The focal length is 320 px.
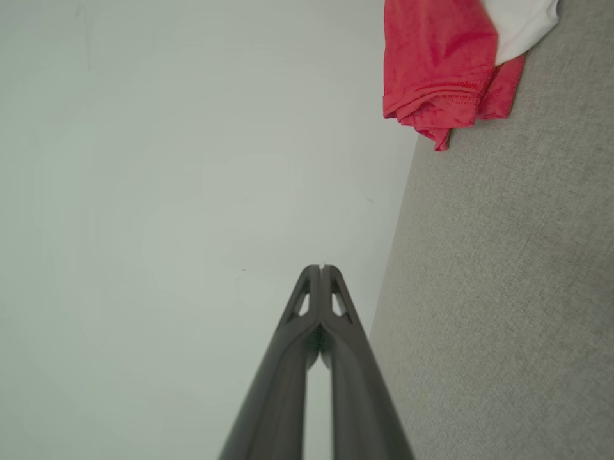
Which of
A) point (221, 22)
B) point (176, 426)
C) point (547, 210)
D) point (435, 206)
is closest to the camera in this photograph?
point (547, 210)

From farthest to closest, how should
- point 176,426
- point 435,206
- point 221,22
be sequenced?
1. point 176,426
2. point 221,22
3. point 435,206

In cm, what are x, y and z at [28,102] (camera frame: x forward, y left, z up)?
(43.0, 37.4, 17.1)

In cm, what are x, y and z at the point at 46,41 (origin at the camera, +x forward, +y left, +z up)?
(40.2, 33.1, 23.9)

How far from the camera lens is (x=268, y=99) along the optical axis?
367mm

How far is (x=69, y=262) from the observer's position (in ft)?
1.545

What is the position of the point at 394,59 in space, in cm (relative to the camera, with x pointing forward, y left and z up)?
(20.4, -5.8, 11.2)

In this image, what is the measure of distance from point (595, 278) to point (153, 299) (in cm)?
47.7

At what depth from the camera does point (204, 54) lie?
363mm

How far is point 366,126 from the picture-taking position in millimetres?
365

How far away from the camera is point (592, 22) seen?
4.88 inches

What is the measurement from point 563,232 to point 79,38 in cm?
54.2

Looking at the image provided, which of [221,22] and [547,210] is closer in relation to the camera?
[547,210]

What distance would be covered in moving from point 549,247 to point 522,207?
2.7cm

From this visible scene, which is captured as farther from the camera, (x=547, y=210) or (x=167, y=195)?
(x=167, y=195)

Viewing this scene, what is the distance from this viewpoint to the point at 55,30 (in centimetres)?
40.1

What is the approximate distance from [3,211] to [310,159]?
491 mm

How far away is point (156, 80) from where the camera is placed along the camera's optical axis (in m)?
0.380

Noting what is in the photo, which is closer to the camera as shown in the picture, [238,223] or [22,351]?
[238,223]

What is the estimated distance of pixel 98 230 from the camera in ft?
1.425

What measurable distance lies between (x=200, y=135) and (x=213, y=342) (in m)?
0.290

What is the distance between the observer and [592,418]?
12.1 centimetres

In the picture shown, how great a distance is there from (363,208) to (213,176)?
19.0 cm
